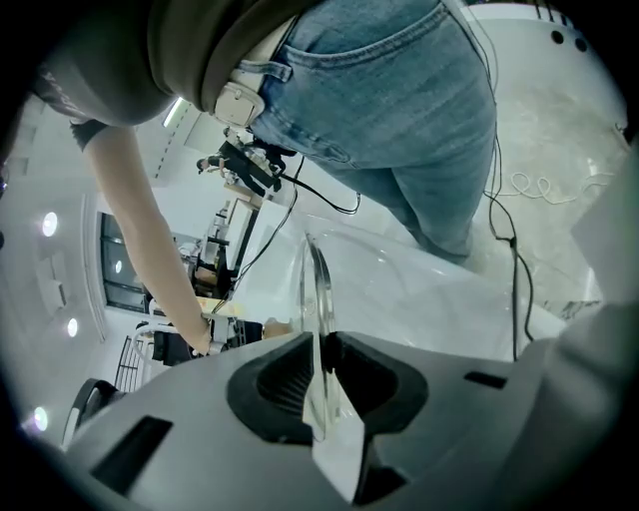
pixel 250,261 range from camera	56.5 cm.
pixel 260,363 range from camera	5.7 cm.
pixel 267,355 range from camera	6.5 cm.
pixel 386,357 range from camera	6.1 cm.
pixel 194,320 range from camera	19.8 cm.
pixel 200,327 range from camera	20.5 cm.
